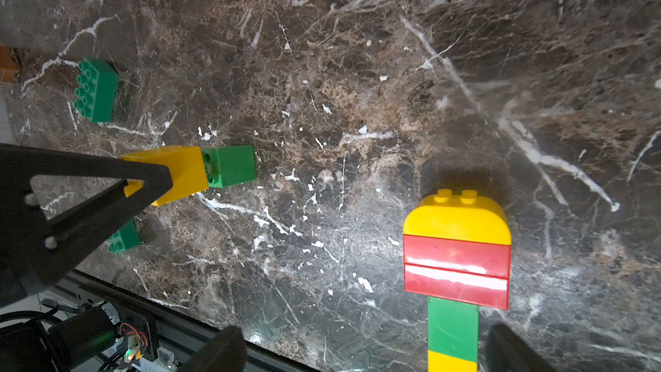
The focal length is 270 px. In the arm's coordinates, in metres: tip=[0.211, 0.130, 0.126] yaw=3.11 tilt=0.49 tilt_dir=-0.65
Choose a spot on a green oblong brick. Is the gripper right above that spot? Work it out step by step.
Green oblong brick: at (96, 90)
Going straight down, the gripper lands at: (422, 245)
Gap right in the picture ≈ -0.391 m
Gap up in the picture ≈ 0.110 m
Picture right, in the arm's axes = (cos(yaw), sin(yaw)) = (cos(3.11), sin(3.11)) = (-1.000, 0.032)
Picture up, in the arm's axes = (-sin(yaw), cos(yaw)) = (-0.032, -1.000)
Move = gap right × picture right + gap up × picture up = -0.391 × (-1.000, 0.032) + 0.110 × (-0.032, -1.000) = (0.387, -0.123) m
New position = tip + move = (0.211, 0.130) + (0.387, -0.123) = (0.598, 0.007) m
Distance to move = √(0.387² + (-0.123)²) = 0.406 m
Lined up (within 0.02 m)? 0.406 ≥ 0.02, so no
